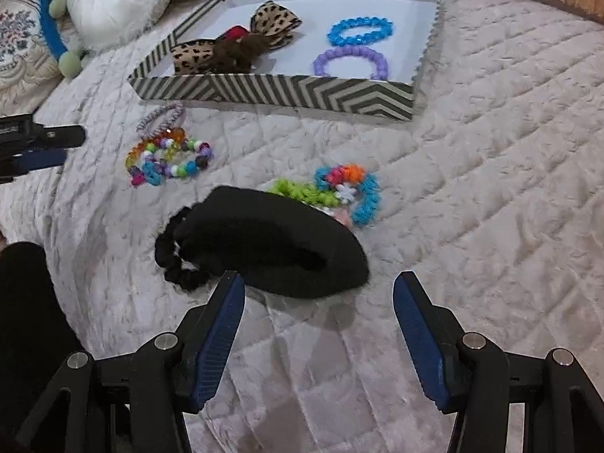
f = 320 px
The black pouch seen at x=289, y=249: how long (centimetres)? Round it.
10 cm

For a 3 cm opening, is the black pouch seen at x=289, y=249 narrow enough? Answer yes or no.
No

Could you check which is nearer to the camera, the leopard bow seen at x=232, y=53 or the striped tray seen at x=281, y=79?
The striped tray

